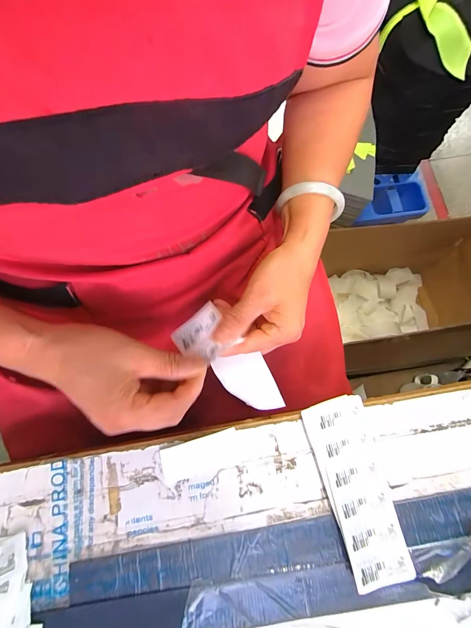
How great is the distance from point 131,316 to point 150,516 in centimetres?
19.0

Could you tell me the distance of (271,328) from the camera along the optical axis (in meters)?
0.255

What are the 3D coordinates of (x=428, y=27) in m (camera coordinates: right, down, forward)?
(0.456, -0.677, 0.676)

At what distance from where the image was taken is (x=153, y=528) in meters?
0.267

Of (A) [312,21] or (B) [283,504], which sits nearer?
(A) [312,21]

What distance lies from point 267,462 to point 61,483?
0.198 meters

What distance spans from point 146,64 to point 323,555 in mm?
390

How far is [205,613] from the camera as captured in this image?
252 millimetres

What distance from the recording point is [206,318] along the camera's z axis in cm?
27.2

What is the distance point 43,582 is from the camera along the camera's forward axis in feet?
0.837

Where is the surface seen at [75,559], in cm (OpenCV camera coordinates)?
(-14.5, 22.3, 26.0)

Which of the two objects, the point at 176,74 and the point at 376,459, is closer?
the point at 176,74

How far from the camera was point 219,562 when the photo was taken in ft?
0.855

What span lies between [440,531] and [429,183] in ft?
4.434

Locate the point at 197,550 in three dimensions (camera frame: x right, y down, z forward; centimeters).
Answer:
(-3.5, 21.7, 26.3)

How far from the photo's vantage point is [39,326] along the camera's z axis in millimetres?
210

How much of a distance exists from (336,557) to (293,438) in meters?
0.108

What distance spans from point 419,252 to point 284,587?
1.032m

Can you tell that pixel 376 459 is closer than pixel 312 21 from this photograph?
No

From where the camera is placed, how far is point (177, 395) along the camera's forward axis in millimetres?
230

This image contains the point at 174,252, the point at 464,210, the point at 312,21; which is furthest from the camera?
the point at 464,210

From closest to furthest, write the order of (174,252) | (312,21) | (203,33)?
(203,33) < (312,21) < (174,252)

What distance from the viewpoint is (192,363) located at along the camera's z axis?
0.802 feet
